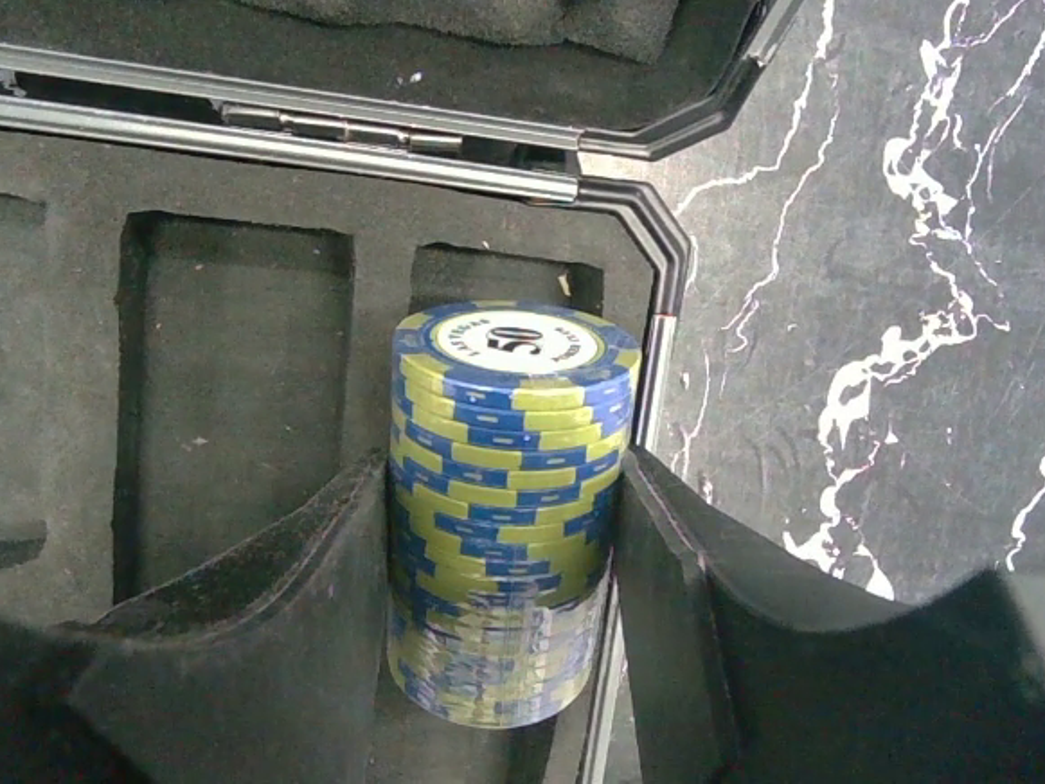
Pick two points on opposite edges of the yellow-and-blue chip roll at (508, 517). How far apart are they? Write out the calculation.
True size: about 7.5 cm
Opposite edges: (499, 729), (518, 305)
Size in the image = sqrt((518 - 499)^2 + (729 - 305)^2) = 424 px
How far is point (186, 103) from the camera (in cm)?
13.6
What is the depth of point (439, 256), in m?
0.171
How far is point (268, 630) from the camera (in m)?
0.065
